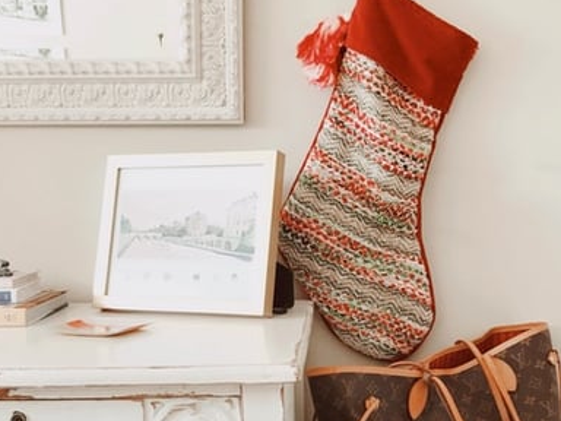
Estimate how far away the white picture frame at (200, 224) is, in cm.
155.5
